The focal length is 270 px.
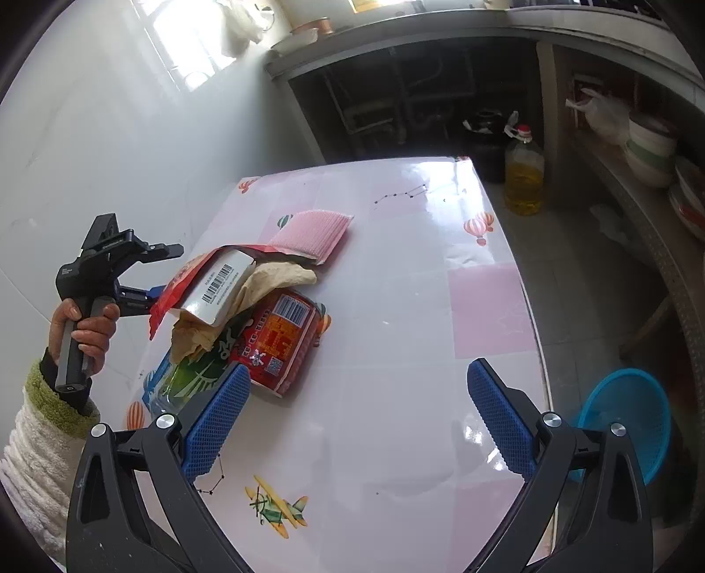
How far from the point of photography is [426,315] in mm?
223

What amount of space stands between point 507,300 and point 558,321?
59.7cm

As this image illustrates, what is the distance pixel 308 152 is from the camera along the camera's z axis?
107.3 cm

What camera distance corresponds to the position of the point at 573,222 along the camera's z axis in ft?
2.562

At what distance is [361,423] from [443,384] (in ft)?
0.217

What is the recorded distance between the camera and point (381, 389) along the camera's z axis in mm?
195

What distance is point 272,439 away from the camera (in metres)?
0.192

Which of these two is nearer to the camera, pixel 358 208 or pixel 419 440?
pixel 419 440

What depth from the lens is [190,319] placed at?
7.89 inches

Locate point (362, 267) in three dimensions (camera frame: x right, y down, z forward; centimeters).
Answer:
(0.2, -2.5, 28.3)

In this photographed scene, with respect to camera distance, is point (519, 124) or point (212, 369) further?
point (519, 124)

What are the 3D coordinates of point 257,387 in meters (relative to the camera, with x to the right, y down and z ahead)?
(-0.096, 0.089, 0.229)

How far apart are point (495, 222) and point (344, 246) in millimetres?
176

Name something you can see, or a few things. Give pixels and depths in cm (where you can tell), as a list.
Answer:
- pink scrub sponge [312,234]: 32.7 cm
- green label [194,379]: 21.0 cm
- blue basket [625,418]
- table [396,308]: 23.8 cm
- barcode [220,282]: 20.0 cm

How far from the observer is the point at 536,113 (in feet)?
2.726

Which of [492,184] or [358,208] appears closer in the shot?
[358,208]

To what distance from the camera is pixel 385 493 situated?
0.144 m

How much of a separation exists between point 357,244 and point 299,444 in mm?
220
